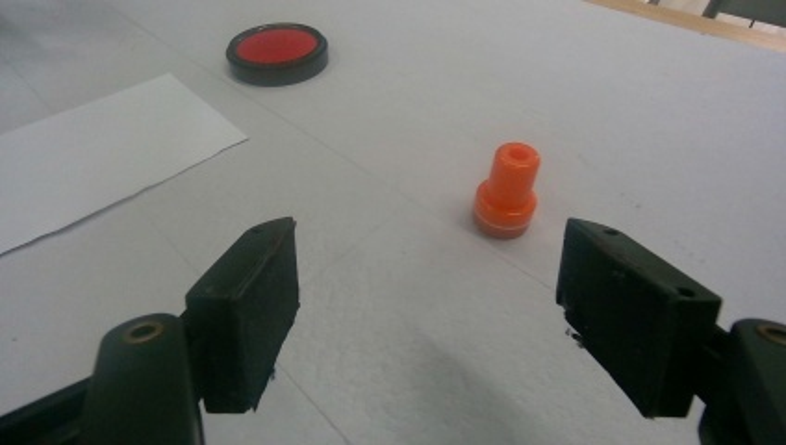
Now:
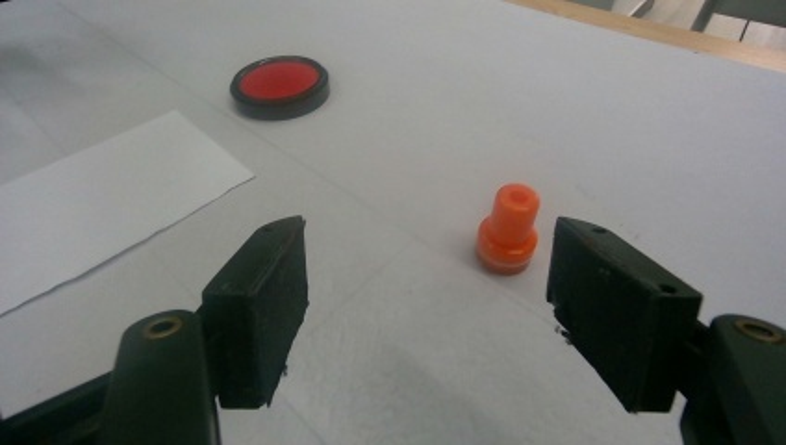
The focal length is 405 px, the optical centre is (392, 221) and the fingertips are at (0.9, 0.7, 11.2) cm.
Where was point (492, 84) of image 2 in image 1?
[494, 57]
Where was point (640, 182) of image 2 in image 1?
[643, 154]
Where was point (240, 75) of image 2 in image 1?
[236, 40]
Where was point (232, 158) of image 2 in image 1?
[226, 120]
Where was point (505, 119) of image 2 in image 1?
[506, 90]
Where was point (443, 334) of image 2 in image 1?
[437, 294]
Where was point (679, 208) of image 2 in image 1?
[683, 180]
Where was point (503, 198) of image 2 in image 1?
[502, 157]
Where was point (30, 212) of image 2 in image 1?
[14, 166]
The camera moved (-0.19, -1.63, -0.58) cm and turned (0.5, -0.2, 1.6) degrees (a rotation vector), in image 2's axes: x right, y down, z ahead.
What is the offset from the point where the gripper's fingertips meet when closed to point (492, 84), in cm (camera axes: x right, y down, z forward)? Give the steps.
In image 1: (494, 57)
Lens distortion: small
Corrected for the turn = (494, 57) rotated by (-0.5, 0.2, -1.6) degrees = (491, 58)
Disparity in y = 58 − 84 = -26 px
Pixels from centre = 58 − 221 = -163 px
Depth = (focal length × move down − pixels from centre × move ahead) ÷ disparity = (405 × (-1.63) − (-163) × (-0.58)) ÷ (-26) = (-660.15 − 94.54) ÷ (-26) = -754.69 ÷ (-26) = 29.0 cm
Right of the camera = (x − centre x) × depth ÷ focal length = (492 − 392) × 29.0 ÷ 405 = 7.2 cm
Down from the camera = (y − centre y) × depth ÷ focal length = (84 − 221) × 29.0 ÷ 405 = -9.8 cm
Offset = (right, down, depth) − fingertips = (7.2, -9.8, 29.0) − (0.9, 0.7, 11.2) = (6.3, -10.5, 17.8) cm
Between the fingers? no
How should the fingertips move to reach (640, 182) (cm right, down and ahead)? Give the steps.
In image 1: (643, 154)
Lens distortion: small
Corrected for the turn = (643, 154) rotated by (-0.5, 0.2, -1.6) degrees = (643, 150)
Disparity in y = 150 − 182 = -32 px
Pixels from centre = 150 − 221 = -71 px
Depth = (focal length × move down − pixels from centre × move ahead) ÷ disparity = (405 × (-1.63) − (-71) × (-0.58)) ÷ (-32) = (-660.15 − 41.18) ÷ (-32) = -701.33 ÷ (-32) = 21.9 cm
Right of the camera ≈ 13.6 cm
Down from the camera ≈ -2.1 cm
Offset = (right, down, depth) − fingertips = (13.6, -2.1, 21.9) − (0.9, 0.7, 11.2) = (12.7, -2.8, 10.7) cm
Between the fingers? no
